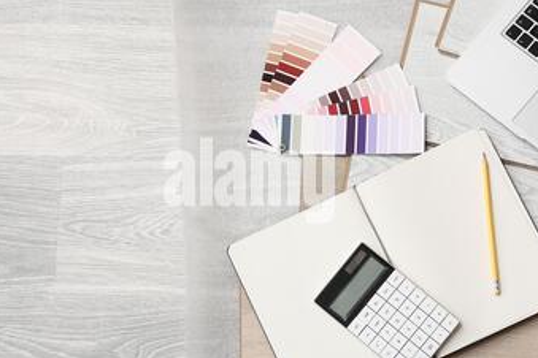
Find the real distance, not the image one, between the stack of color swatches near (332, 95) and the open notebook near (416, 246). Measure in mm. They're about 231 mm apart.
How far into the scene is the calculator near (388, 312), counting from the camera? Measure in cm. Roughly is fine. Roughly 157 cm from the viewpoint.
